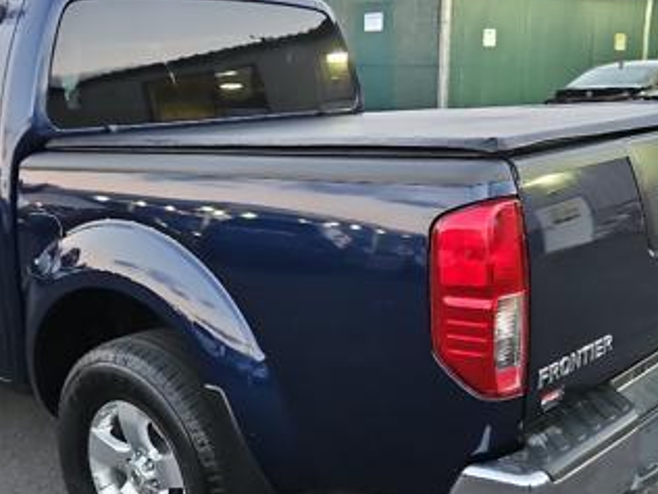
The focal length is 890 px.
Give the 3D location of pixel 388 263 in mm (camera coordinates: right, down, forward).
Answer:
(135, 40, 2052)

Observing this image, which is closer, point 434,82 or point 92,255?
point 92,255

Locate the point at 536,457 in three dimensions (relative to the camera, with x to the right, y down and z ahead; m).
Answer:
(0.48, 0.49, 2.07)

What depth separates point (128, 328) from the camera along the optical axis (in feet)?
10.3

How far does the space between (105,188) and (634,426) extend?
65.1 inches

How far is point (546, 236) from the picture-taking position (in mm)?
2061

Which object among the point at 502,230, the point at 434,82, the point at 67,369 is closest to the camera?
the point at 502,230

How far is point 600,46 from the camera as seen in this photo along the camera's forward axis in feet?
80.5

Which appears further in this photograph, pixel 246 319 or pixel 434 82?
pixel 434 82

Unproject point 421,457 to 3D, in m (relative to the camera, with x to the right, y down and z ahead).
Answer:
(0.22, 0.51, 2.14)

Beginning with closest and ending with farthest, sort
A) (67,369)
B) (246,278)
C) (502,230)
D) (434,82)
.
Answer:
(502,230)
(246,278)
(67,369)
(434,82)

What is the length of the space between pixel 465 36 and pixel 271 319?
18.8m

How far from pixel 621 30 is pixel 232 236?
24.9 metres

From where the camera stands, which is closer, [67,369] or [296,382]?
[296,382]

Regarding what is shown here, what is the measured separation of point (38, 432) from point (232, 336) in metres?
2.15

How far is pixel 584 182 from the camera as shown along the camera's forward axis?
87.1 inches

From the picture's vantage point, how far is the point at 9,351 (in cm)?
324

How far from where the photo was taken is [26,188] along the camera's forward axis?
2.98 m

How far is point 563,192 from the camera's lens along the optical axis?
214 cm

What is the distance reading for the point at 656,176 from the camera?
2.52 meters

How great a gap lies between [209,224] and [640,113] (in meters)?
1.30

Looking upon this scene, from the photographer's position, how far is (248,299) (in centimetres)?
234

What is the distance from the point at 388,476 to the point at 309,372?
12.9 inches
